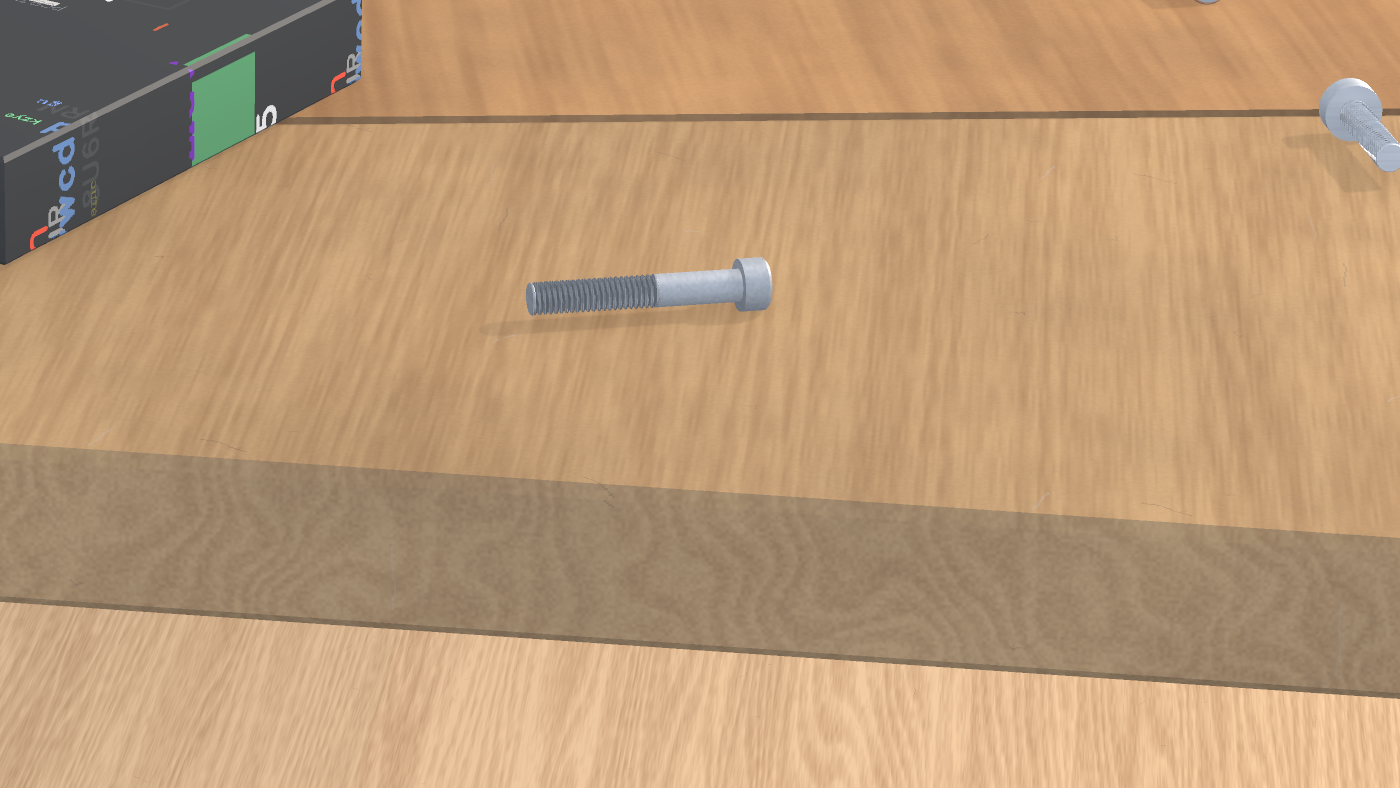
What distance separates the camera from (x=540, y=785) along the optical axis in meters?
2.530

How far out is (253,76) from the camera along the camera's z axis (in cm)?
92.9

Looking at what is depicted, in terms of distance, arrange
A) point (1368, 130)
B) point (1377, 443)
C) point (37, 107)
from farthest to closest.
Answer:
point (1368, 130) → point (37, 107) → point (1377, 443)

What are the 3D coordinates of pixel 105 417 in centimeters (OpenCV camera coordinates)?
(-9.8, 0.4, 81.4)

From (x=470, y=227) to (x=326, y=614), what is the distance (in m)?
0.115

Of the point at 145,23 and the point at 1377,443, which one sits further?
the point at 145,23

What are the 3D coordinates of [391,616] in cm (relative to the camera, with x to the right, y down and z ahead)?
(-5.0, 3.6, 80.7)

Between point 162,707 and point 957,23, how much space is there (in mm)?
1633

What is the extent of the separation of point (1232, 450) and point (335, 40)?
22.1 cm

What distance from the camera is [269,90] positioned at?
93.5 cm

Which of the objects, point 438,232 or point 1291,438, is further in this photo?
point 438,232

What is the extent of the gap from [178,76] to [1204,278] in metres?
0.190

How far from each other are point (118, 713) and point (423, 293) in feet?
5.722

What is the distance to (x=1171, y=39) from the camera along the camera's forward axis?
3.313ft

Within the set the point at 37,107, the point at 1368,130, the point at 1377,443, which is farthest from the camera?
the point at 1368,130

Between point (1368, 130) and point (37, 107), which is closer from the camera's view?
point (37, 107)

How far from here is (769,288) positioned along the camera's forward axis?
0.863 metres

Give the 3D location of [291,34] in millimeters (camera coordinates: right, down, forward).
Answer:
(-77, -68, 938)

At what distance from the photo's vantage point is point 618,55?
0.986m

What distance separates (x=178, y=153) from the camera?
91.1 cm

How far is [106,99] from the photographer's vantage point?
89.1cm

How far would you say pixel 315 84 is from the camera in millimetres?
950

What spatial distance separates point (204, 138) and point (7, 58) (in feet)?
0.128
